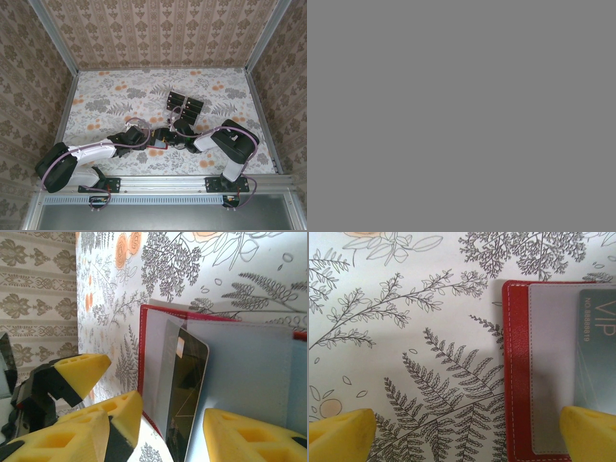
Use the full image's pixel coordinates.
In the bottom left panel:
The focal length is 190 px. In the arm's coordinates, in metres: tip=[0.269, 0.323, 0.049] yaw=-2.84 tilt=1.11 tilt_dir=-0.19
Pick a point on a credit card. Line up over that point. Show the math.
Credit card: pixel (188, 376)
Spot straight below the gripper: (202, 407)
Gap right in the picture ≈ -0.010 m
Gap up in the picture ≈ 0.017 m
Picture right, in the arm's axes = (cos(yaw), sin(yaw)) = (cos(-2.84), sin(-2.84)) = (-0.955, -0.297)
Picture up, in the arm's axes = (-sin(yaw), cos(yaw)) = (0.297, -0.955)
Move = gap right × picture right + gap up × picture up = -0.010 × (-0.955, -0.297) + 0.017 × (0.297, -0.955) = (0.015, -0.013) m
Target = tip + move = (0.269, 0.323) + (0.015, -0.013) = (0.284, 0.310) m
Length of the move = √(0.015² + (-0.013)²) = 0.01985 m
Lined up to begin with (within 0.02 m)? 0.01985 < 0.02, so yes
